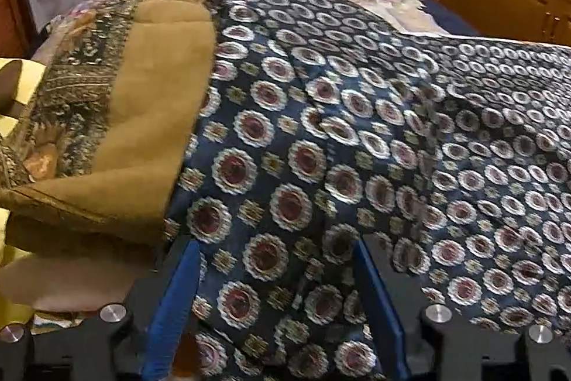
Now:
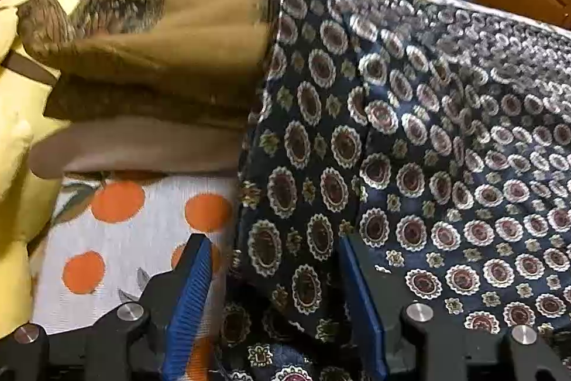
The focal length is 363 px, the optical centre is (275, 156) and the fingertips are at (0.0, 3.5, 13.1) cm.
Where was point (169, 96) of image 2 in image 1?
[119, 239]
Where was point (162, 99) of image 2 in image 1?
[113, 241]
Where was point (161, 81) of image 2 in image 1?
[105, 229]
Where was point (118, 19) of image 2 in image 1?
[65, 131]
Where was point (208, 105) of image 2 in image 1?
[160, 245]
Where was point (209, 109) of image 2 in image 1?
[162, 246]
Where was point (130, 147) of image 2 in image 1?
[93, 291]
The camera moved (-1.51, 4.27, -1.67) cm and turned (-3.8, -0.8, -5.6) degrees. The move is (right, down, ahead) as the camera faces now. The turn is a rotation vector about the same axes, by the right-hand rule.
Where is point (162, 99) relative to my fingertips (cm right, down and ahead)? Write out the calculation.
Match in image 1: (113, 241)
Lens distortion: too large to triangulate
Depth: about 14.8 cm
Right of the camera: about -4.8 cm
Down from the camera: about -2.4 cm
Offset = (right, down, depth) - fingertips = (-4.8, -2.4, 14.8) - (0.0, 3.5, 13.1) = (-4.8, -5.9, 1.7) cm
Would closing now pinch that exact spot? no
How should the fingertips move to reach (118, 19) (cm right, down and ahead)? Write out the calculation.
Match in image 1: (65, 131)
Lens distortion: too large to triangulate
Depth: about 17.7 cm
Right of the camera: about -8.7 cm
Down from the camera: about -7.6 cm
Offset = (right, down, depth) - fingertips = (-8.7, -7.6, 17.7) - (0.0, 3.5, 13.1) = (-8.7, -11.1, 4.6) cm
Would closing now pinch that exact spot? no
